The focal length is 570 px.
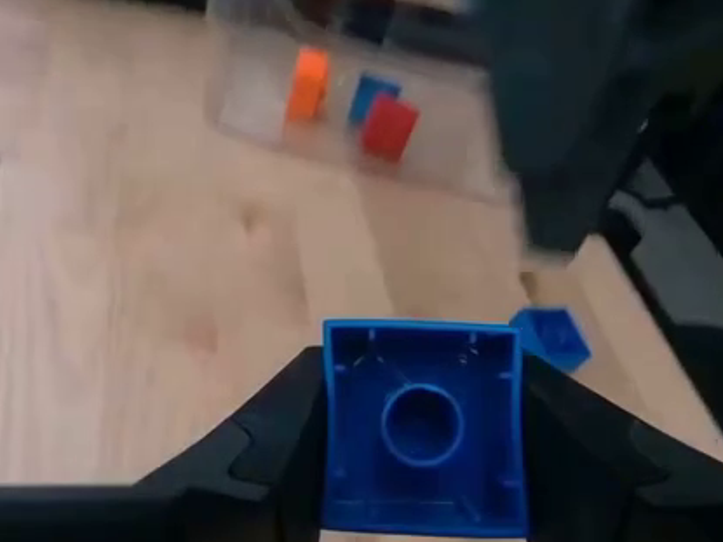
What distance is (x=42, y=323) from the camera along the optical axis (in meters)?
0.241

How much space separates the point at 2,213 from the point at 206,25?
24.1cm

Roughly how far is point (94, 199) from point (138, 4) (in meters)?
0.216

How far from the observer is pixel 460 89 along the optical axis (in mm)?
500

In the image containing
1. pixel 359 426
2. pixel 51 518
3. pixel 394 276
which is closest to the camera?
pixel 51 518

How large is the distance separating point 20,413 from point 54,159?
15.1 cm

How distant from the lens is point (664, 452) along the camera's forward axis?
0.065 m

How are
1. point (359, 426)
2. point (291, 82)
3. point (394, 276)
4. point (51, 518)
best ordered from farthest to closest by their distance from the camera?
point (291, 82) → point (394, 276) → point (359, 426) → point (51, 518)

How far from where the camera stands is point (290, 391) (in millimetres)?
85

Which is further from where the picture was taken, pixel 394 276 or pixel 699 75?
pixel 394 276

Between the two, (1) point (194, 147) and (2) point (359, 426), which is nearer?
(2) point (359, 426)

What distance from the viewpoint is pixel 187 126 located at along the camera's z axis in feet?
1.169

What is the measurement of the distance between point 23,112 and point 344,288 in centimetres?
20.8

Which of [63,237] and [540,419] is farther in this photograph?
[63,237]

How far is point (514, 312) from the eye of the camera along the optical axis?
0.337m

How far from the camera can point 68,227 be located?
0.912 feet

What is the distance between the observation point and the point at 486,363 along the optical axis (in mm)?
92

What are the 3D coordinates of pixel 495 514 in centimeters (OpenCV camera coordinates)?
(2.0, 3.7, 8.4)

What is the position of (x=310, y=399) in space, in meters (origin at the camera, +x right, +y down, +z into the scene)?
(-0.007, 0.019, 0.082)

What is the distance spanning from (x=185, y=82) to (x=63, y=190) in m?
0.131

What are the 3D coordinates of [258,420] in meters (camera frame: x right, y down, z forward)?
(-0.014, 0.020, 0.075)

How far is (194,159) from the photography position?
1.108 feet

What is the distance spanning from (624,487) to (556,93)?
0.062 meters
